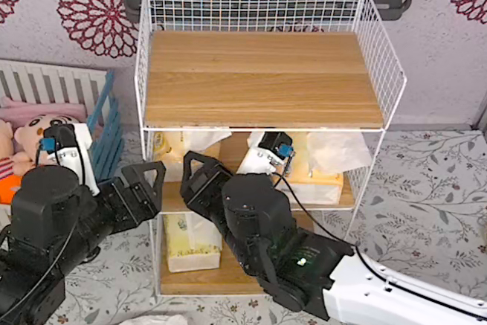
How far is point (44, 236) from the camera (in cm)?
53.4
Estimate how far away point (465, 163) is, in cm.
118.5
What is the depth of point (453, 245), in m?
1.049
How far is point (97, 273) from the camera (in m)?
1.013
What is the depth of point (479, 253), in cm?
103.5
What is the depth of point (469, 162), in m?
1.185
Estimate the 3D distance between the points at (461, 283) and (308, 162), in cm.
45.1
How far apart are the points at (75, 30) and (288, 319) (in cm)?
68.5
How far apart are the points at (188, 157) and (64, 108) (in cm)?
44.5
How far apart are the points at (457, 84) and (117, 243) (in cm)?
80.3
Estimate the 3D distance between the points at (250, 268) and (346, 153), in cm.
23.8
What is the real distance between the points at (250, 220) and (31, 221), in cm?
22.1
